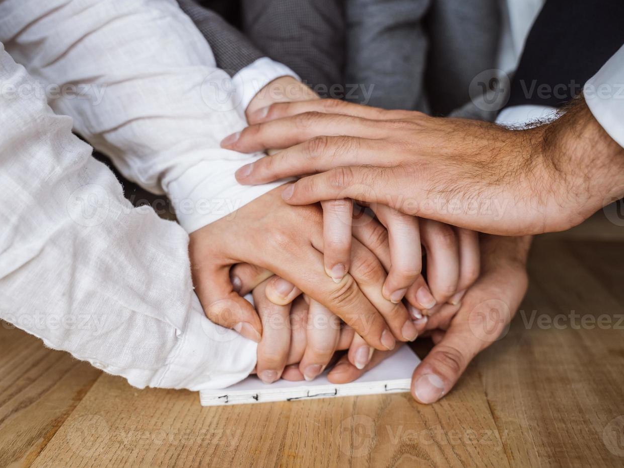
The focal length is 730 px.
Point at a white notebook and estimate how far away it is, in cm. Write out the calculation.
Pixel: (319, 386)
Opposite edges: (201, 401), (418, 363)
Apparent span = √((418 - 201)² + (401 - 363)²) = 220 px
Physical span ≈ 15.0 cm
Distance = focal length · physical span / apparent span = 730 · 15.0 / 220 = 49.8 cm
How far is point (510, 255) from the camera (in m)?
0.592
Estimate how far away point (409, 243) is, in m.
0.495
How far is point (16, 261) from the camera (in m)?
0.413
